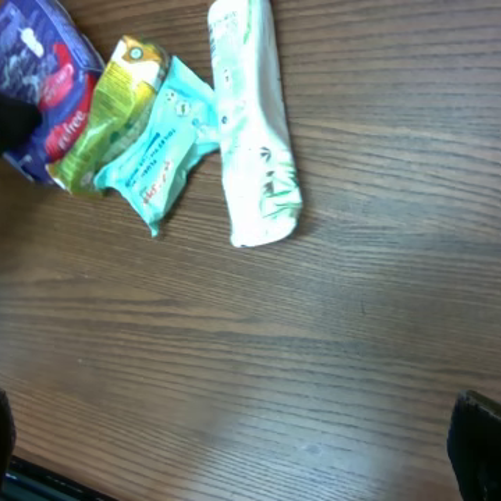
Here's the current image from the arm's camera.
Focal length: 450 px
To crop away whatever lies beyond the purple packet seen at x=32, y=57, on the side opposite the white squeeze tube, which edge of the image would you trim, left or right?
left
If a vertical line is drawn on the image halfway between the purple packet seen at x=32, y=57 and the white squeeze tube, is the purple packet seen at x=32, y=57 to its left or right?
left
